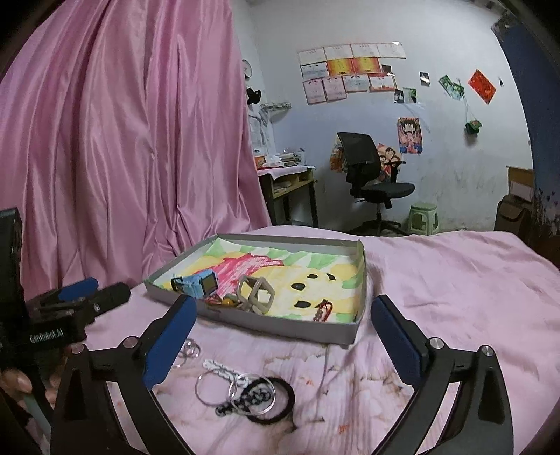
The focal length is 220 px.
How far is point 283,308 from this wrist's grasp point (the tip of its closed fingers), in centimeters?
17.6

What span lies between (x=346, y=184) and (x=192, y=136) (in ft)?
5.090

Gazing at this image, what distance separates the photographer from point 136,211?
0.571 m

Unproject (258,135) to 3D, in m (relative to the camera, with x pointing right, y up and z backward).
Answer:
(-0.212, 0.927, -1.824)

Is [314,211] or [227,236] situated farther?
[314,211]

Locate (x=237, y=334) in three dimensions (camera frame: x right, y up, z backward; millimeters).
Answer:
(-56, -123, -248)

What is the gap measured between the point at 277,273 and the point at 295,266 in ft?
0.133

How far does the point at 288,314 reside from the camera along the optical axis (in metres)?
0.280

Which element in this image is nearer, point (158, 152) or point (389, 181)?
point (158, 152)

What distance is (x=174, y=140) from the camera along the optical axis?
2.876ft

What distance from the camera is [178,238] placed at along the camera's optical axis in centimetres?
84.4

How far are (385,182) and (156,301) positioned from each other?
77.33 inches

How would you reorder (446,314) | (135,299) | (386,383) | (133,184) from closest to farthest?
(386,383)
(446,314)
(135,299)
(133,184)

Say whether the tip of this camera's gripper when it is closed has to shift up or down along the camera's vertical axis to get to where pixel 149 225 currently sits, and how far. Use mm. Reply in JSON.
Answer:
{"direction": "up", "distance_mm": 71}

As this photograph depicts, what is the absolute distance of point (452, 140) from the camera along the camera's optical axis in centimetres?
146.0

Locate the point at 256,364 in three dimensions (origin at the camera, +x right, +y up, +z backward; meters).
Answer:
(-0.027, -0.139, -0.202)

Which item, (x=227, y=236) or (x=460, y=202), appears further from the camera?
(x=460, y=202)

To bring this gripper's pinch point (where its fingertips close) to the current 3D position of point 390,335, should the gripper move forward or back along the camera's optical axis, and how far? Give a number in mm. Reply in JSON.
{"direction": "back", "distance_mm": 49}

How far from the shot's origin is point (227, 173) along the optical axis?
42.69 inches

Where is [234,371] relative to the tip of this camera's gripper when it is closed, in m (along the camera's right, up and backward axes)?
(-0.050, -0.105, -0.060)

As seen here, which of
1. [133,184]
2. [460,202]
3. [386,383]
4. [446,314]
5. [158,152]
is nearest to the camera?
[386,383]

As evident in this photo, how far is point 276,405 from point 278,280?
0.739 feet

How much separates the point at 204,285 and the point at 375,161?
1858 mm

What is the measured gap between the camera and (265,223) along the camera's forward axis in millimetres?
1099

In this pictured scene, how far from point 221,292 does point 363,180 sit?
1686 mm

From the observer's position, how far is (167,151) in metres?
0.812

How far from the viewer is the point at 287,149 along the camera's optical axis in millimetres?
2135
